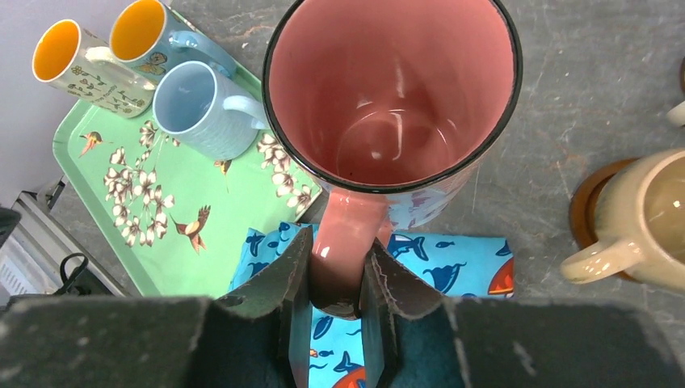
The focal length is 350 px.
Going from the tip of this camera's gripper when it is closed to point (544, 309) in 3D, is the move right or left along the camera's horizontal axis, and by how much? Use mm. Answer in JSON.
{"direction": "right", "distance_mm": 21}

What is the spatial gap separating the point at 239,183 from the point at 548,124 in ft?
1.168

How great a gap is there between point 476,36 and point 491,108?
0.086 feet

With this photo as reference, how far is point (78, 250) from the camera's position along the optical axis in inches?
20.47

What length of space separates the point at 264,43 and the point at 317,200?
0.246m

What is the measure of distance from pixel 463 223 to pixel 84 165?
57.7cm

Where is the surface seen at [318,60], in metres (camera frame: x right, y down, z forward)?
(-0.009, -0.055, 0.141)

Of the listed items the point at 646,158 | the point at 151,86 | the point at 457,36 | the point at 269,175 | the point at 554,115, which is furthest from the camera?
the point at 151,86

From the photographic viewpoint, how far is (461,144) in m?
0.147

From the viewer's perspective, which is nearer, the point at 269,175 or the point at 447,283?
the point at 447,283

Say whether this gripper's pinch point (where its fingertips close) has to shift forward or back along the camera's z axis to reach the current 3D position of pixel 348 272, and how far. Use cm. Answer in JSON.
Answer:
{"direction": "back", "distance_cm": 3.6}

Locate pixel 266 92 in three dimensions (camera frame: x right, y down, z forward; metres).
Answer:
(-0.025, -0.035, 0.120)

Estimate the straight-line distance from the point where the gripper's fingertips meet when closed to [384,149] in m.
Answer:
0.049

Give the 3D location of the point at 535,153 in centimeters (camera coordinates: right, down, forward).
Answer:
(19.4, -4.1, 34.5)

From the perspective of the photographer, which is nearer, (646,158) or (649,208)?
(646,158)

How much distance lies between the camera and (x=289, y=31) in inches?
4.95

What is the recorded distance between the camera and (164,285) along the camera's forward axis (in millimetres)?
454

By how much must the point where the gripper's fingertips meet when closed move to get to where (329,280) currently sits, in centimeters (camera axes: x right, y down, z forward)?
(-0.2, 1.1, -3.5)

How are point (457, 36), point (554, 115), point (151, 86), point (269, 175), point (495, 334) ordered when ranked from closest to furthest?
point (495, 334) < point (457, 36) < point (554, 115) < point (269, 175) < point (151, 86)

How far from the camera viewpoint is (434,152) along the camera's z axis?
0.531 ft

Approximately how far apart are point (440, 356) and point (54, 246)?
26.75 inches

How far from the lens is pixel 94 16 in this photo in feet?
1.827

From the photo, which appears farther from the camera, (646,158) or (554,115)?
(554,115)

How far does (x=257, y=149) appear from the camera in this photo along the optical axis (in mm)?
449

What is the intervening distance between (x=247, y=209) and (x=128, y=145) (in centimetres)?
24.6

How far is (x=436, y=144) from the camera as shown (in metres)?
0.162

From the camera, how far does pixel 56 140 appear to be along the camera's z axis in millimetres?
571
